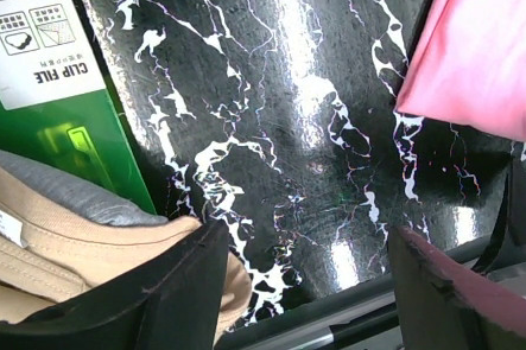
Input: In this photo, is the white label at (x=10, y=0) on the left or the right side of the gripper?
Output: Left
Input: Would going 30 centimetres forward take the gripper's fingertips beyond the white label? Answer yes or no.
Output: Yes
